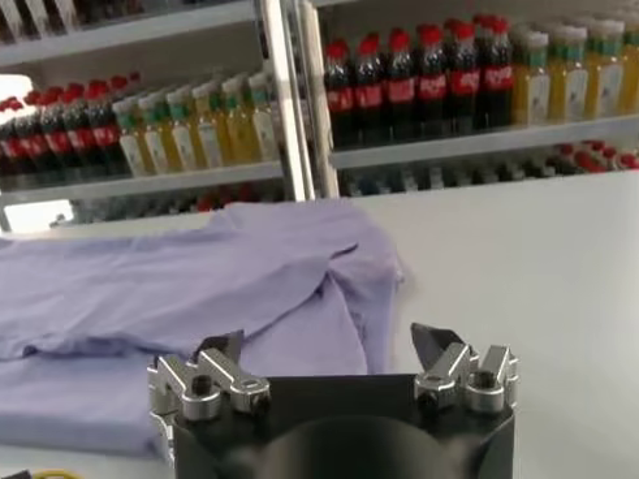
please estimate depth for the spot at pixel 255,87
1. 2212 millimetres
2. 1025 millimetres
2. 1025 millimetres
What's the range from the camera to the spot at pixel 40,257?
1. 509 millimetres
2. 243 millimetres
1. 509 millimetres
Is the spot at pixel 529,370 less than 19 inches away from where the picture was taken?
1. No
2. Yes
2. Yes
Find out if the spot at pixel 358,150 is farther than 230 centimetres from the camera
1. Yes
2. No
2. No
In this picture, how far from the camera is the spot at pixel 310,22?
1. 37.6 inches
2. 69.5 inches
1. 37.6 inches
